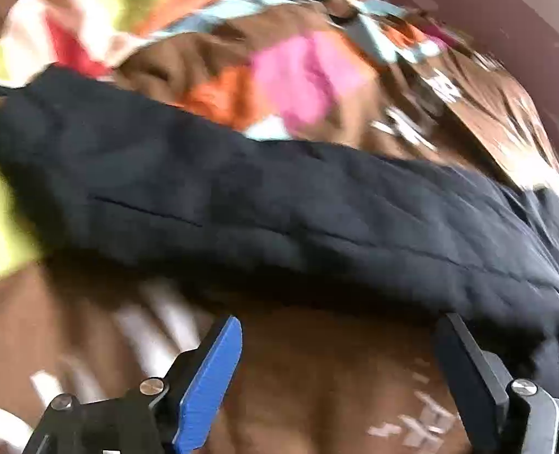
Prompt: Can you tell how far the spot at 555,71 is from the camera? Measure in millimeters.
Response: 727 millimetres.

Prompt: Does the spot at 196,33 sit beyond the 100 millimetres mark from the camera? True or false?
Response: True.

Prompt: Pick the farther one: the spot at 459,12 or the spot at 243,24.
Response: the spot at 459,12

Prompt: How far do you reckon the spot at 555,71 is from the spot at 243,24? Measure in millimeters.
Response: Just about 1074 millimetres.

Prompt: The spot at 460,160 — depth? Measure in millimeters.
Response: Close to 326 millimetres.

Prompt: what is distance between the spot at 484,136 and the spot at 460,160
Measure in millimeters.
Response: roughly 79 millimetres

